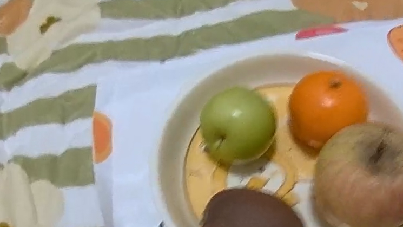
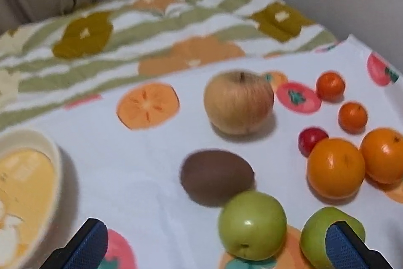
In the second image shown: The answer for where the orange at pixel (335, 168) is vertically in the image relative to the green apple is up.
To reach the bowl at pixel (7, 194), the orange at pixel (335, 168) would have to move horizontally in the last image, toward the left.
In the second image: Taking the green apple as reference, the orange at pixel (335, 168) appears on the right side in the photo.
